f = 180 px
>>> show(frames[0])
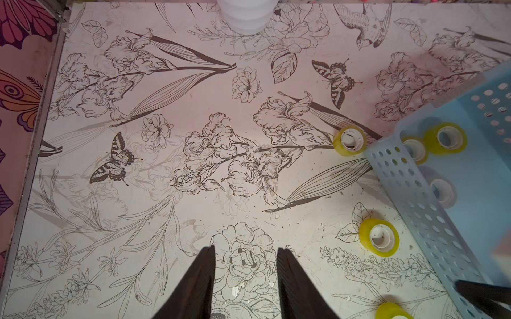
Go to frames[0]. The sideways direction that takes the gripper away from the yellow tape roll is left.
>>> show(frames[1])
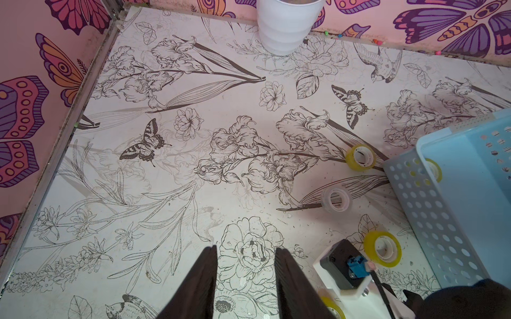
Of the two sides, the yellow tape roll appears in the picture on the right.
